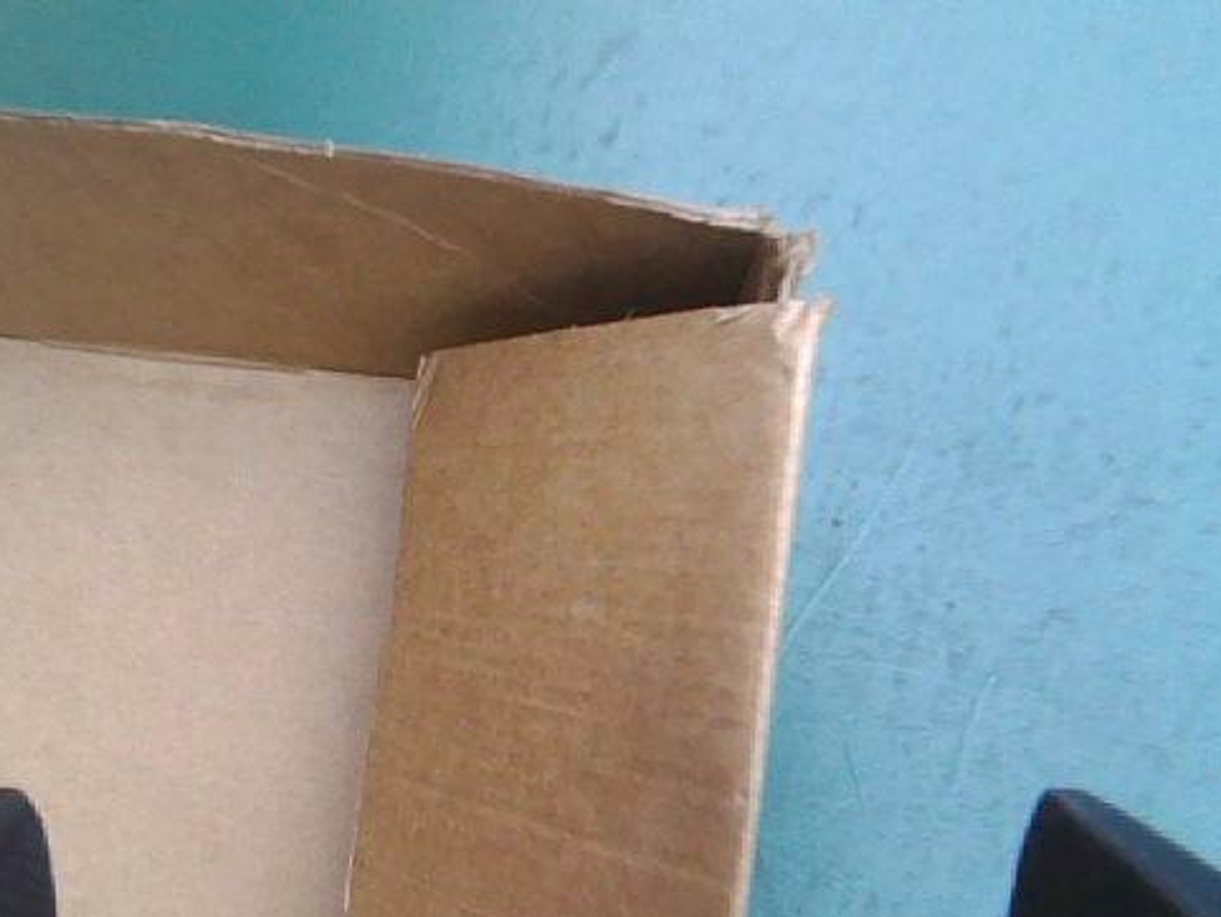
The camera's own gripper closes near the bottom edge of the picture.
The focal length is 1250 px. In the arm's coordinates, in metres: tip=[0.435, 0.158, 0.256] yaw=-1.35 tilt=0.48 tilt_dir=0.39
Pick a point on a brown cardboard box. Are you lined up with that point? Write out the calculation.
Brown cardboard box: pixel (305, 512)
Going straight down, the gripper lands at: (577, 768)
Gap right in the image ≈ -0.064 m
Gap up in the image ≈ 0.057 m
Image right, in the arm's axes = (cos(yaw), sin(yaw)) = (cos(-1.35), sin(-1.35)) = (0.219, -0.976)
Image up, in the arm's axes = (-sin(yaw), cos(yaw)) = (0.976, 0.219)
Move = gap right × image right + gap up × image up = -0.064 × (0.219, -0.976) + 0.057 × (0.976, 0.219) = (0.042, 0.075) m
New position = tip + move = (0.435, 0.158) + (0.042, 0.075) = (0.477, 0.233) m
Distance to move = √(0.042² + 0.075²) = 0.086 m
Lined up (within 0.02 m)? 0.086 ≥ 0.02, so no
